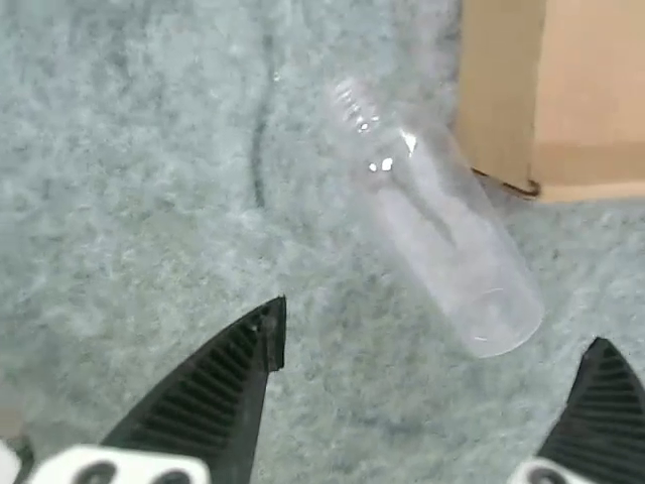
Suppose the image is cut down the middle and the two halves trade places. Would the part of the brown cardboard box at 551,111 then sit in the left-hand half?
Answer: yes
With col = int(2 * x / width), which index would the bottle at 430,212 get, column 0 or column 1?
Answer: column 1
